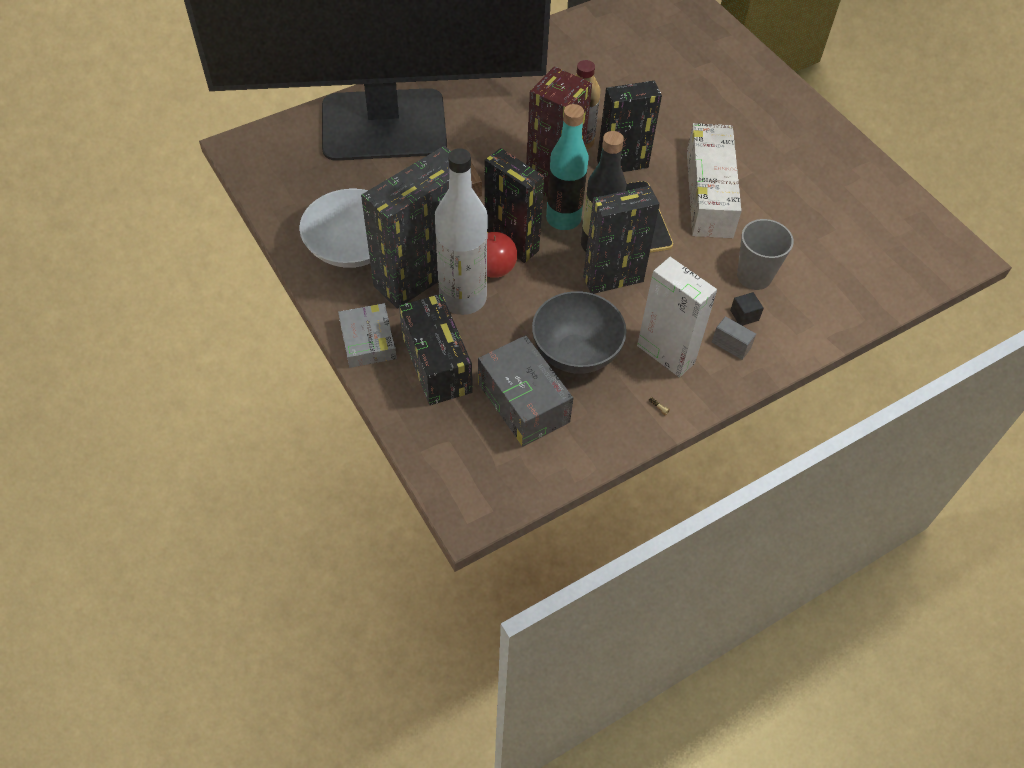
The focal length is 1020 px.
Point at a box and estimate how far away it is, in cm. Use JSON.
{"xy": [406, 227], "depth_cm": 148.7}
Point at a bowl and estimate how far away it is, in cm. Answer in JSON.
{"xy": [578, 331], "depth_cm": 159.1}
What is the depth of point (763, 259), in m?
1.576
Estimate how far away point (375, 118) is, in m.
1.837
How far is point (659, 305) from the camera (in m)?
1.475
